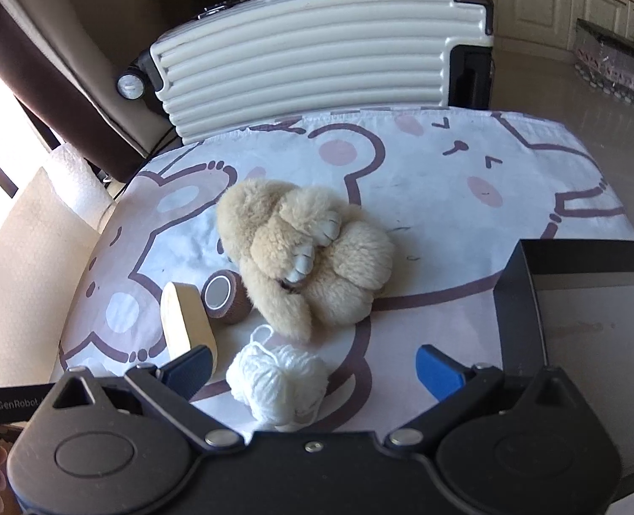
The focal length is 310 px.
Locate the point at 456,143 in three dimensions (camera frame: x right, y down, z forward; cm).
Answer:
(16.7, -13.8, 33.3)

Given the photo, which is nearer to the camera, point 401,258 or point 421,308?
point 421,308

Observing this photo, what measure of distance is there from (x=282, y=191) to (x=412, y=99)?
0.268m

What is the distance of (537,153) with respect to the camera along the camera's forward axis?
11.93 inches

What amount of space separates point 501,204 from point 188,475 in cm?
32.2

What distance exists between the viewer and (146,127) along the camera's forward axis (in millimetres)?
447

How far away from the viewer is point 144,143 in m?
0.461

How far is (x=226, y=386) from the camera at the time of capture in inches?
8.97

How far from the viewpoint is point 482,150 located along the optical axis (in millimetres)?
321

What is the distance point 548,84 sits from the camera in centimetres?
71.3

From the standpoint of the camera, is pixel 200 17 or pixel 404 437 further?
pixel 200 17

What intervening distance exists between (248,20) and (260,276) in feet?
1.032

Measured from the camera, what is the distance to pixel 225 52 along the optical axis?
0.332 meters

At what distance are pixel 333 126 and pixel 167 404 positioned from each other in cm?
38.4

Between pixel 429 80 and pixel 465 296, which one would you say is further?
pixel 429 80

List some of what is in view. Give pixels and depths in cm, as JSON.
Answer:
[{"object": "black box", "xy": [520, 280], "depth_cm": 16.9}, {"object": "yarn ball", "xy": [279, 382], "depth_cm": 17.5}]

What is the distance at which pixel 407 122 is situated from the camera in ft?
1.186

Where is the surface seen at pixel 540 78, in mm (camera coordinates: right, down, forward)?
(752, -616, 736)
